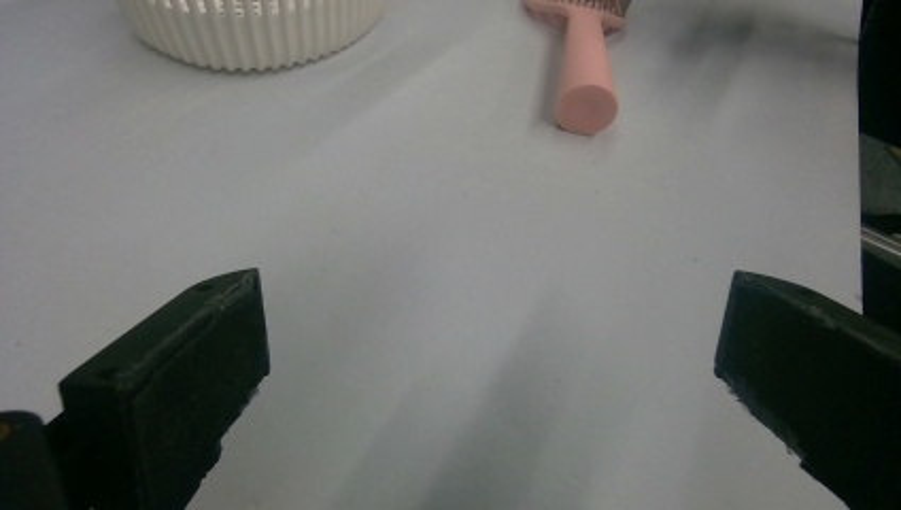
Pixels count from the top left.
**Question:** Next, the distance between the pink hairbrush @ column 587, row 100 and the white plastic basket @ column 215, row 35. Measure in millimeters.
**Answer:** ~182 mm

